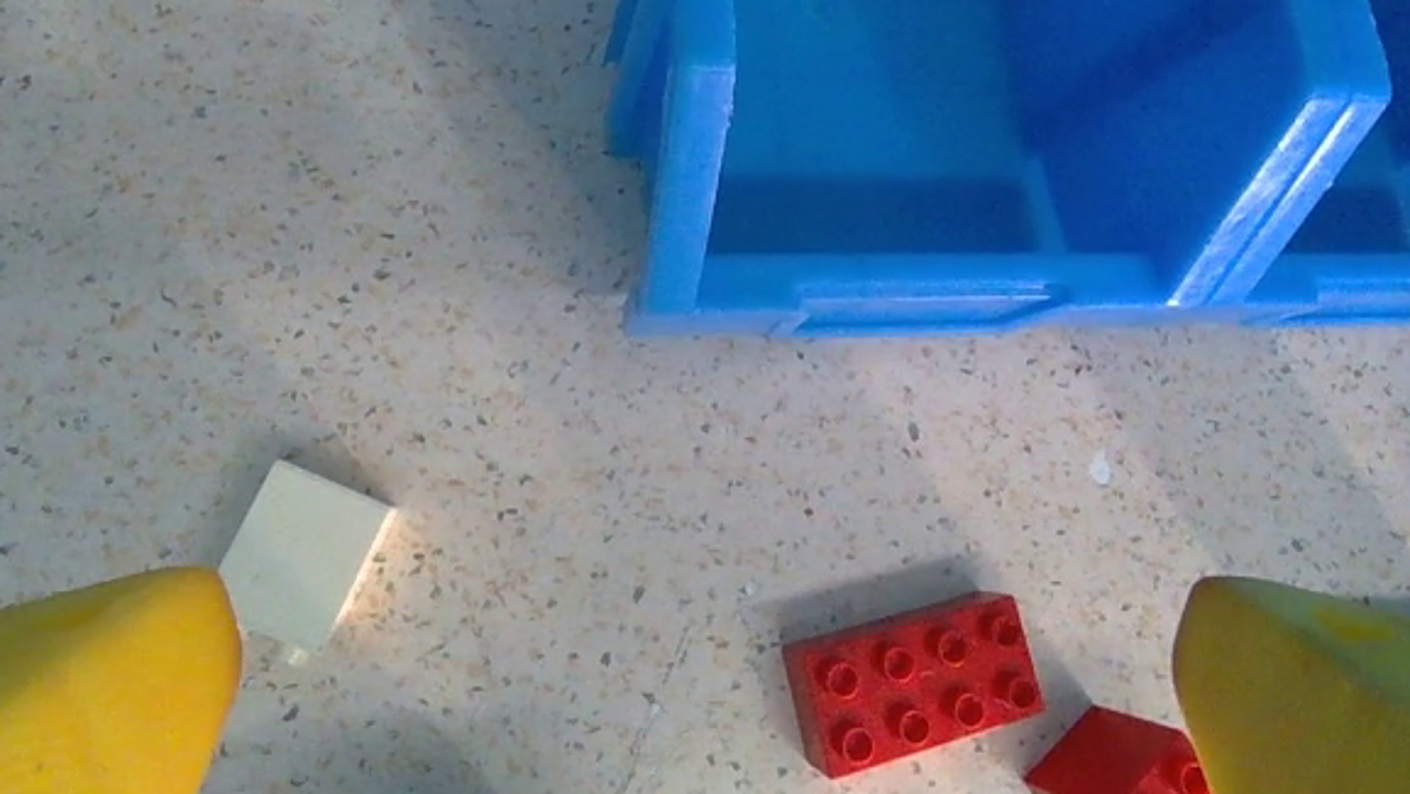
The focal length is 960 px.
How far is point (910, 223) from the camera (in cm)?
30.3
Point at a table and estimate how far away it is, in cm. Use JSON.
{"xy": [274, 59], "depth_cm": 27.5}
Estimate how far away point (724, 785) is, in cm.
25.2
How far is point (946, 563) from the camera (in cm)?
28.0
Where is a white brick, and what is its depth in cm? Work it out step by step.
Pixel: (306, 548)
Edge pixels: (259, 635), (336, 482)
Apparent span = √((336 - 259)² + (635 - 482)²) = 171 px
Actual span ≈ 3.9 cm
Distance = focal length × actual span / apparent span = 960 × 3.9 / 171 = 21.9 cm
